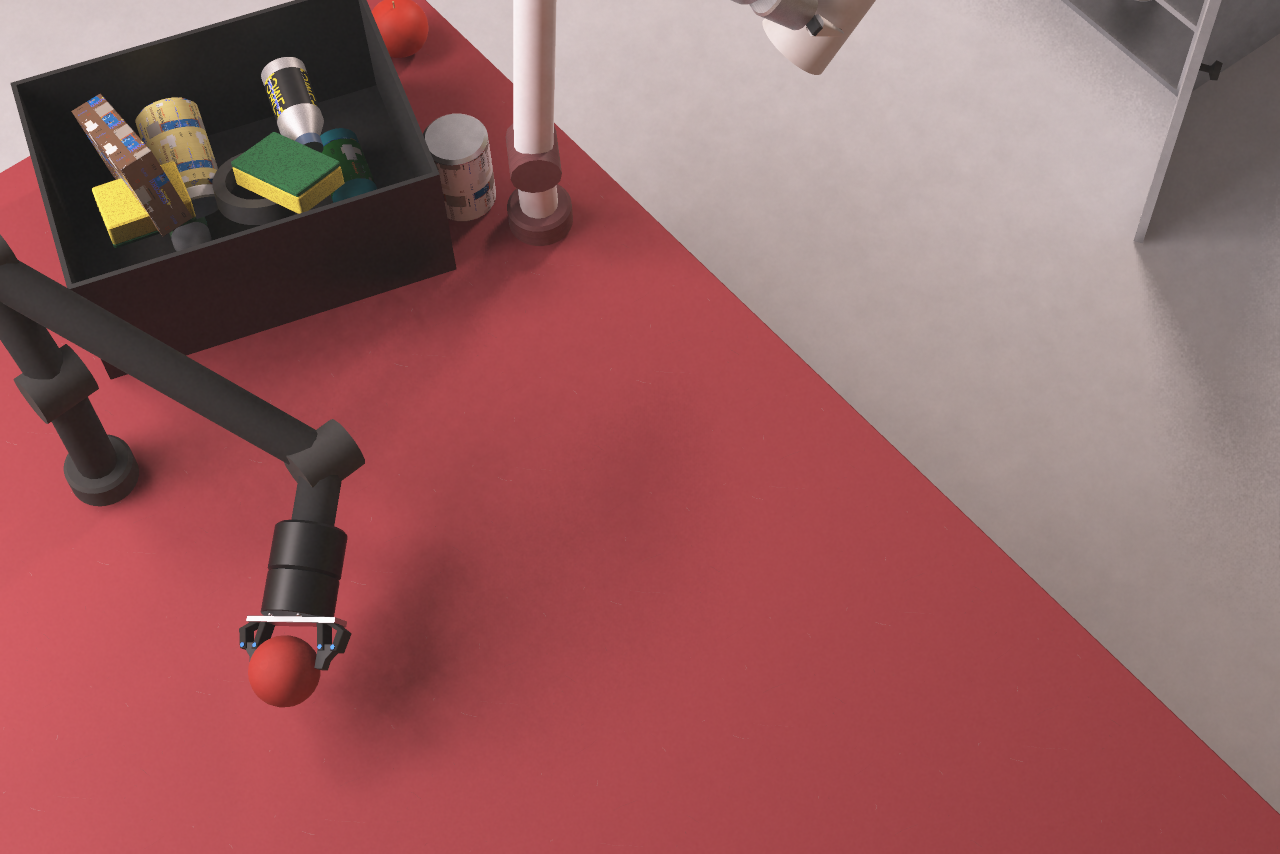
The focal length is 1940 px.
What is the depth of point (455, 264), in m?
2.19
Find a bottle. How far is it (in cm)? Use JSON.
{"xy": [293, 101], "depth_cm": 214.0}
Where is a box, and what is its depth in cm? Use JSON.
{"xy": [132, 163], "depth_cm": 200.9}
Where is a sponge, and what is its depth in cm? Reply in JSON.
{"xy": [288, 173], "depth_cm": 207.1}
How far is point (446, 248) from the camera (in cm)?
215.8
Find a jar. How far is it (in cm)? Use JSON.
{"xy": [182, 146], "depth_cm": 213.5}
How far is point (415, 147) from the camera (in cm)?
214.0
